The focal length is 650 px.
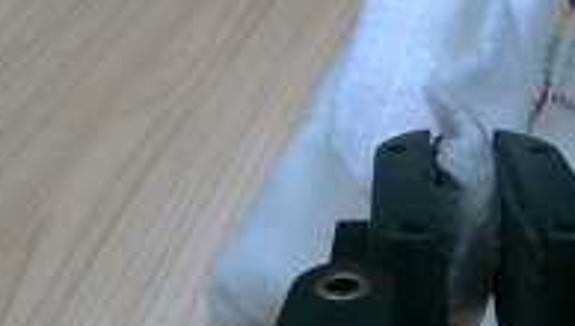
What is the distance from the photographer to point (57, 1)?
286 mm

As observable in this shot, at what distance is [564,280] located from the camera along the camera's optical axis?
0.07 meters

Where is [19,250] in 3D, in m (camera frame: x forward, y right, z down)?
(0.214, -0.080, 0.027)

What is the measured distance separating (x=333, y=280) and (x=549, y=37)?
0.07 m

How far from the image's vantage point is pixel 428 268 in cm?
7.5

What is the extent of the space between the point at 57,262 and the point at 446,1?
0.15 metres

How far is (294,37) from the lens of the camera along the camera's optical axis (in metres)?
0.24

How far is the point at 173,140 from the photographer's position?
22.6cm

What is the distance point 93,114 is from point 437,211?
18.4 cm

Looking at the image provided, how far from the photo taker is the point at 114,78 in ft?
0.82

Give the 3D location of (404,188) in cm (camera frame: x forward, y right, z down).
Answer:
(8.5, 1.6, 0.3)

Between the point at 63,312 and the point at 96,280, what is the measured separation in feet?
0.04

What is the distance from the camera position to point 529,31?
0.11 m

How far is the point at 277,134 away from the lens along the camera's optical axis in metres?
0.22

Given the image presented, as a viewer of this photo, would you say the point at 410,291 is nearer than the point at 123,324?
Yes

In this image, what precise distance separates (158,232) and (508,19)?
134 millimetres

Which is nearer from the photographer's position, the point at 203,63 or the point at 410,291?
the point at 410,291

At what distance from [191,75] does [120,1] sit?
0.186 feet

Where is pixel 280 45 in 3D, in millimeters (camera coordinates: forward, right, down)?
(242, -1, -42)

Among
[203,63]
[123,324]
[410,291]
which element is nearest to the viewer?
[410,291]

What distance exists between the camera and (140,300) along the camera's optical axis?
193 millimetres

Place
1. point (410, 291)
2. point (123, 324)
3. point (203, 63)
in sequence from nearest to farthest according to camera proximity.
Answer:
point (410, 291)
point (123, 324)
point (203, 63)
